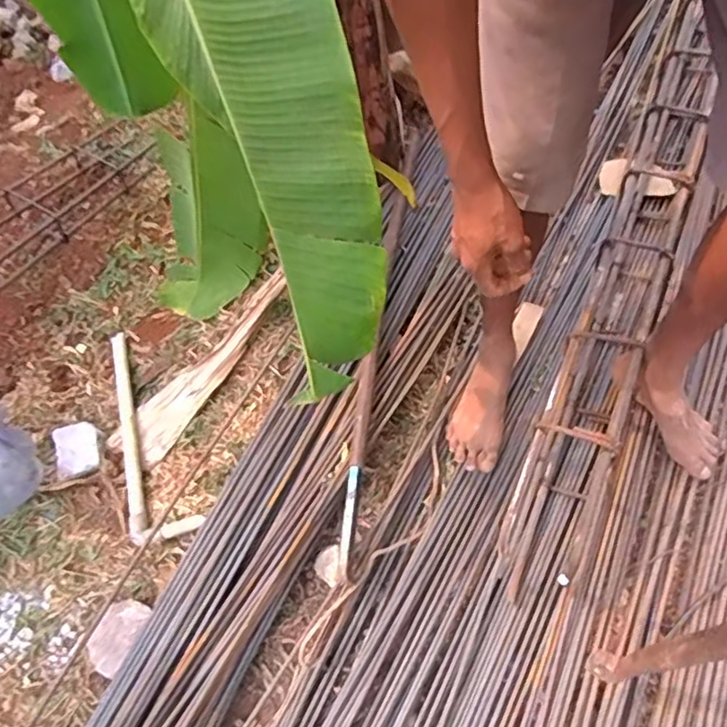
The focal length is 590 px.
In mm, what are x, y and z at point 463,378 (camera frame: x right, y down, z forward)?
(174, 29, 1016)

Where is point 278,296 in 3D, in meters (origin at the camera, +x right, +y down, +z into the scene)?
(-0.148, -0.116, 1.111)

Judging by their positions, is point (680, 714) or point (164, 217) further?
point (164, 217)

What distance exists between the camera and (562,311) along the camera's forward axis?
3.506 feet

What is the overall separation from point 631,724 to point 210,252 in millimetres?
1018

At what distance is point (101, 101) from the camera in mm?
916

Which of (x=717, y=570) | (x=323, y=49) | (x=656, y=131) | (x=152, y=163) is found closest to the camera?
(x=323, y=49)

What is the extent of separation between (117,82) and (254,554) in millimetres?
687

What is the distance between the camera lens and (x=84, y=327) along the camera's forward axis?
1214 mm

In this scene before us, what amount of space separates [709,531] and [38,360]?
1215mm

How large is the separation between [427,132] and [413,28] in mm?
790

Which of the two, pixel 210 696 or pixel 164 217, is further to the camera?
pixel 164 217

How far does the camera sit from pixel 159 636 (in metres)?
0.82

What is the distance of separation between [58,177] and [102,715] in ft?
3.62

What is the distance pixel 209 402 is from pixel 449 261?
19.83 inches

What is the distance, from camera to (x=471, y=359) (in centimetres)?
102.9

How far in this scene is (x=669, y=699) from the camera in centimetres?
73.8

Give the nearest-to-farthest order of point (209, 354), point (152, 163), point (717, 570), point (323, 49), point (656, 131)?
point (323, 49) < point (717, 570) < point (209, 354) < point (656, 131) < point (152, 163)

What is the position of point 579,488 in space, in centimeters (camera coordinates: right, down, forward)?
(34.3, 19.9, 89.7)

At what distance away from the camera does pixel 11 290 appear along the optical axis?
4.077 feet

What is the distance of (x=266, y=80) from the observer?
2.055 feet

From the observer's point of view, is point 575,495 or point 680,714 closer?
point 680,714

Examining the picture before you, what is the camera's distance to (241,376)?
1.11m
